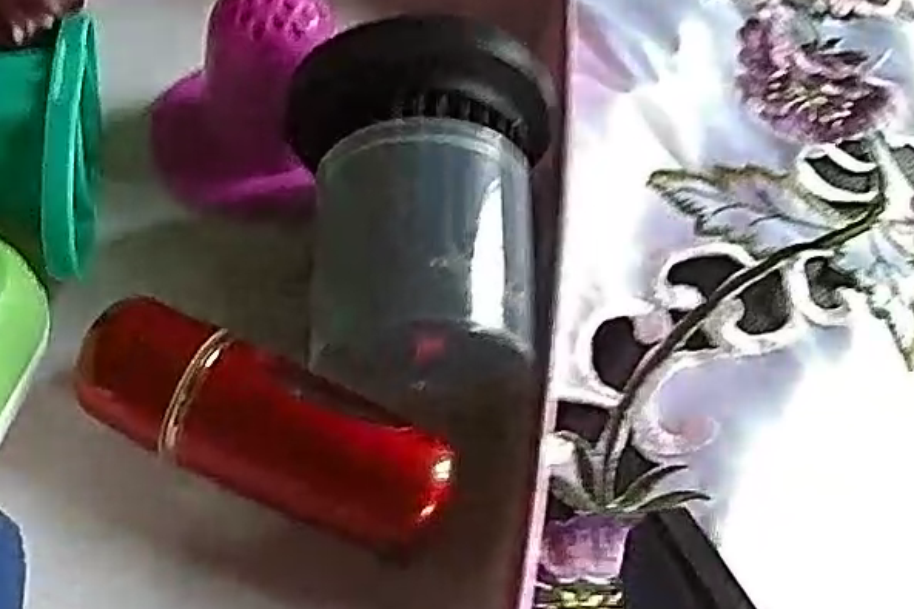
<question>The red tube: how long?</question>
<answer>69mm</answer>
<question>Edge to edge, how wide is the red tube?</question>
<answer>25mm</answer>
<question>Let me check the distance from the pink-rimmed box at pixel (x=529, y=262) to the red tube at pixel (x=267, y=424).</question>
<answer>57mm</answer>
<question>depth of the pink-rimmed box</question>
<answer>173mm</answer>
